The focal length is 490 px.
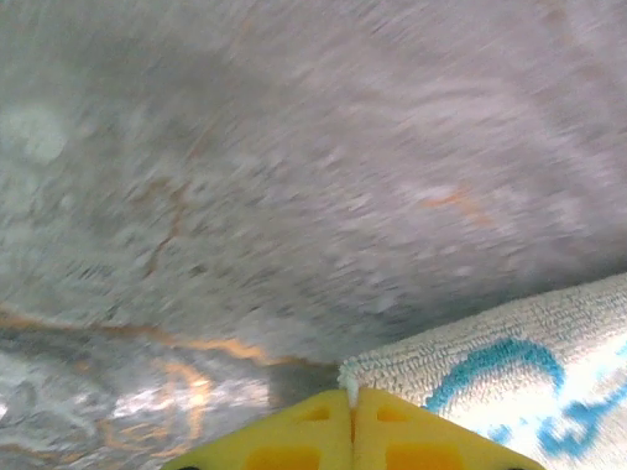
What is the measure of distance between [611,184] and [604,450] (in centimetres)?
8.5

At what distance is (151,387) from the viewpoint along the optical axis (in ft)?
0.361

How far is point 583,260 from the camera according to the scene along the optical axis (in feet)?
0.443

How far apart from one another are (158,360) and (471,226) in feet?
0.266

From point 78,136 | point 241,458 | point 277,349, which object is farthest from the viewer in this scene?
point 277,349

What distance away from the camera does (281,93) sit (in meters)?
0.101

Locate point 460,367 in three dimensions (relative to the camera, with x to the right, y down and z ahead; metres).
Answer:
(0.036, 0.032, 0.116)

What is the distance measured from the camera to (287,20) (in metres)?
0.097

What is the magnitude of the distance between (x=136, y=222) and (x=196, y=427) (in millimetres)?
51

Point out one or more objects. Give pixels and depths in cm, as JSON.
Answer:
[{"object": "pale towel", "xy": [586, 385], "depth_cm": 13.3}]

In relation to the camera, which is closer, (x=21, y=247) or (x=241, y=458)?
(x=241, y=458)

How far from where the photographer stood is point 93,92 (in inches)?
3.61

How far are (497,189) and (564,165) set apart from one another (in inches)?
0.84

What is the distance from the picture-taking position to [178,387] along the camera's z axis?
11.2cm

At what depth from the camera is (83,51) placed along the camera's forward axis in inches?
3.52

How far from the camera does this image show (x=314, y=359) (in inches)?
4.70

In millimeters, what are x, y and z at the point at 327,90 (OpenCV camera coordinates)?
(3, -30, 103)

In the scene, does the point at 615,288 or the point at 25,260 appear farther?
the point at 615,288
